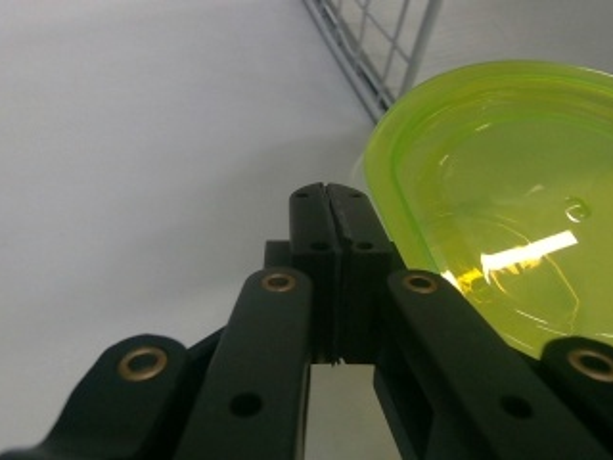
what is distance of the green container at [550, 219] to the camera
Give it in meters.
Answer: Approx. 0.166 m.
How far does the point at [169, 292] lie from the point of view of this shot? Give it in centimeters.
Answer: Approx. 14.7 cm.
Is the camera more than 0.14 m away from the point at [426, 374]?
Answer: No.
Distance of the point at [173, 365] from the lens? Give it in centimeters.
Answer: Approx. 6.0 cm.
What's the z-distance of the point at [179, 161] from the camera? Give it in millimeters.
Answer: Approx. 177 mm.
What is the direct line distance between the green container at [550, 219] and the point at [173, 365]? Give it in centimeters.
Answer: Approx. 15.9 cm.
